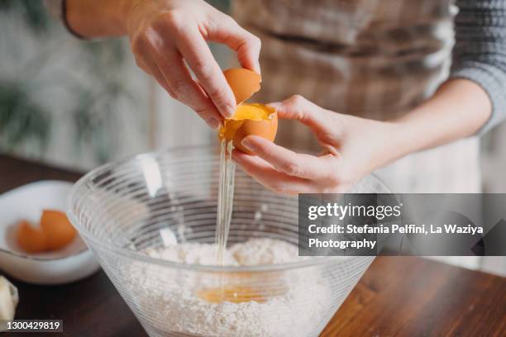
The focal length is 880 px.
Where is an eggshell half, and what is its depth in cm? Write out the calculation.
Pixel: (255, 130)
Opposite edges: (233, 140), (277, 122)
Size in pixels = √((277 - 233)² + (140 - 122)²) = 48 px
True size ≈ 4.3 cm
Distance from the camera = focal length · true size / size in pixels = 880 · 4.3 / 48 = 78.8 cm
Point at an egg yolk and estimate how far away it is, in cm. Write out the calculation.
Pixel: (231, 295)
Opposite edges: (197, 294), (264, 296)
Size in pixels = √((264 - 197)² + (296 - 294)²) = 67 px
True size ≈ 5.7 cm
Distance from the camera = focal length · true size / size in pixels = 880 · 5.7 / 67 = 74.9 cm
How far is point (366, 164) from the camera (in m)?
0.841
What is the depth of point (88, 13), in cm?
97.8
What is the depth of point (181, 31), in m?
0.741
